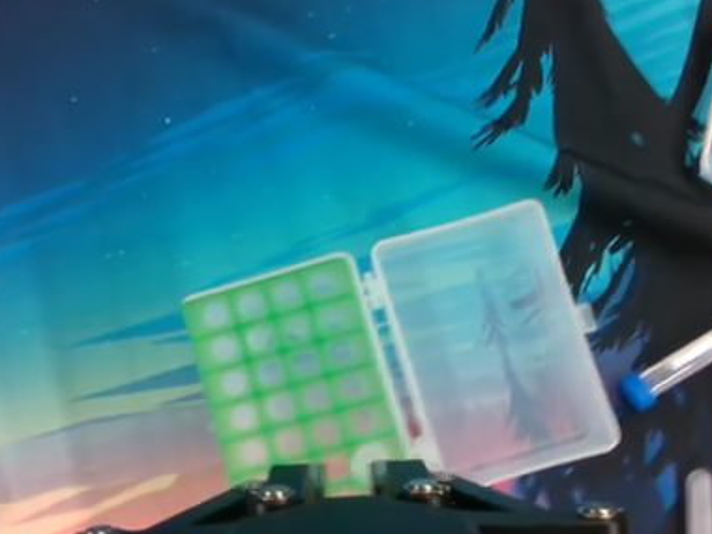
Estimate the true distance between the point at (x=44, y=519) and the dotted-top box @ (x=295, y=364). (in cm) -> 24.6 cm
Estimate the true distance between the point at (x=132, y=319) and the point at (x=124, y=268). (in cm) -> 3.3 cm
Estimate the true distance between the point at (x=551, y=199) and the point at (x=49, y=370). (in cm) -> 33.6 cm
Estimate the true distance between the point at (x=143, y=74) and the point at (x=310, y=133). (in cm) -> 11.7 cm
